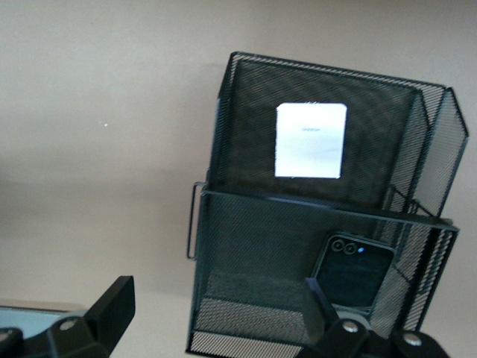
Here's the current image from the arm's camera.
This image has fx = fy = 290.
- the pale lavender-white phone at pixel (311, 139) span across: 8cm.
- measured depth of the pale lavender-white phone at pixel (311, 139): 32cm.
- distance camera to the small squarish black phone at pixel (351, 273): 30cm.
